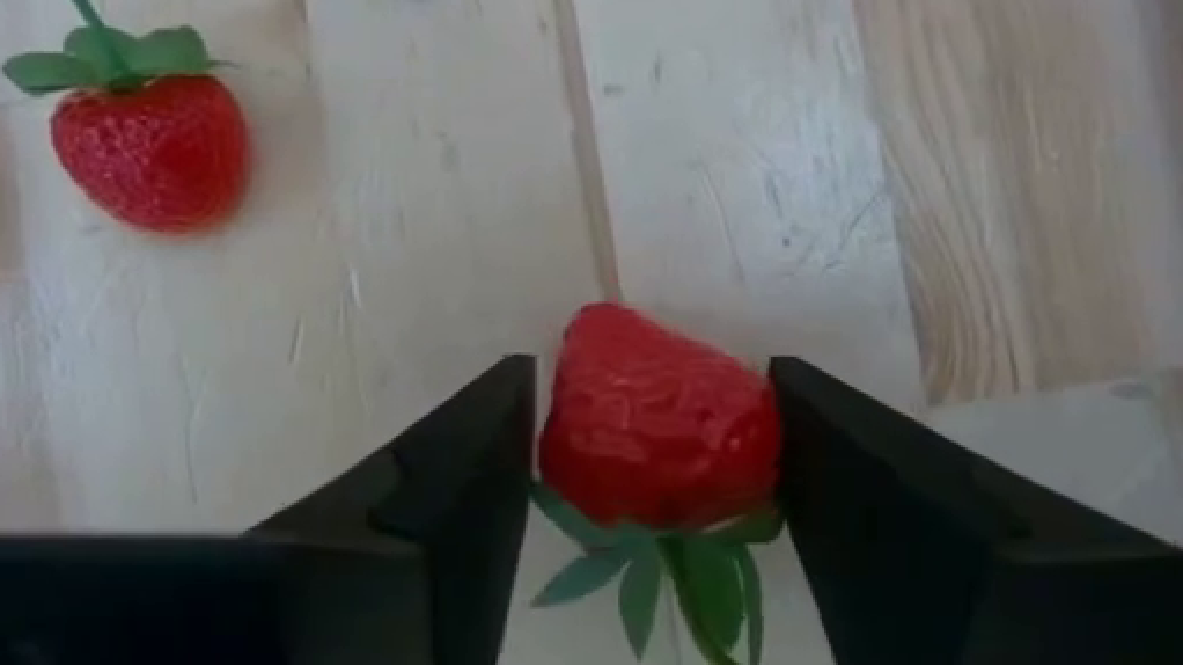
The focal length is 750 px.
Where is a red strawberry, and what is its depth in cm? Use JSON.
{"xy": [660, 441], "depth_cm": 9.0}
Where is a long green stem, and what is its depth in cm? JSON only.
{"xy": [670, 566], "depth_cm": 11.2}
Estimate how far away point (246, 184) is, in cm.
12.2
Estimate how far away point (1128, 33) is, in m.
0.117
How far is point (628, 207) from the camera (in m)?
0.119
